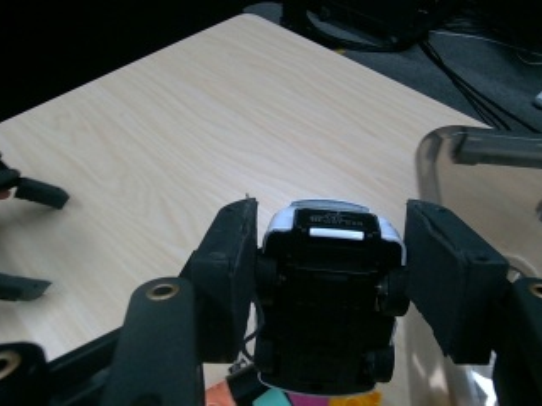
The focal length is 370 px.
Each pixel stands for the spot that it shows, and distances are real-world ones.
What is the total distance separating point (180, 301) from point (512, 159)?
0.880 feet

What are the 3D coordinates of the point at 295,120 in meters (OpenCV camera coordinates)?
(0.031, -0.101, 0.450)

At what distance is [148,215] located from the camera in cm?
37.0

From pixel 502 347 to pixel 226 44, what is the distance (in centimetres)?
57.9

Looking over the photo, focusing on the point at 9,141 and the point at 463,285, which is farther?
the point at 9,141

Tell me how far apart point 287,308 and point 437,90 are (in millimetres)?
1670

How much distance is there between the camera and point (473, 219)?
11.97 inches

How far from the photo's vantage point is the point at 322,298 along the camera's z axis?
0.094 meters

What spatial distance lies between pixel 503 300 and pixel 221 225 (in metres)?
0.060

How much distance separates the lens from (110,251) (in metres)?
0.346

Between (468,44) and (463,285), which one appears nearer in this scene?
(463,285)

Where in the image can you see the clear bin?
(534, 195)

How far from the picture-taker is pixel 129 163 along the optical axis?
41.5 centimetres

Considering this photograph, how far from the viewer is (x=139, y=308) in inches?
2.45

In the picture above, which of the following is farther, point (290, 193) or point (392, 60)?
point (392, 60)

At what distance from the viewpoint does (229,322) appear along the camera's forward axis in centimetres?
7.3

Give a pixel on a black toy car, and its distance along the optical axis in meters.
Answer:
(326, 296), 0.094 meters

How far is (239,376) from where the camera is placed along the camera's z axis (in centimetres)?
23.3

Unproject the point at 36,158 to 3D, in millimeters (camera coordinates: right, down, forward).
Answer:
(-258, -50, 426)
